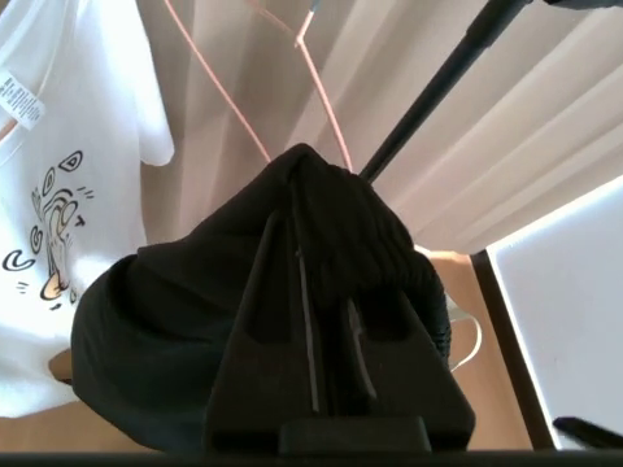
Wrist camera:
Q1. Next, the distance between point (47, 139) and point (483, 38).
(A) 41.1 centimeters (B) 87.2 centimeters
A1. A

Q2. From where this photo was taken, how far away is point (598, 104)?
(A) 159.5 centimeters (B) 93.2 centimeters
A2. B

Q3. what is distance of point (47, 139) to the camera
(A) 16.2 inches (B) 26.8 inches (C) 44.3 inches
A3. A

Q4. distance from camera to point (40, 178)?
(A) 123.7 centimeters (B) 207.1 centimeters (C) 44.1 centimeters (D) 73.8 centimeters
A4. C

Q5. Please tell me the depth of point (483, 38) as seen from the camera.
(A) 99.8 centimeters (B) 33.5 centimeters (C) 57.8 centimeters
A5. B

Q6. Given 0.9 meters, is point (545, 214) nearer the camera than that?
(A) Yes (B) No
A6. B

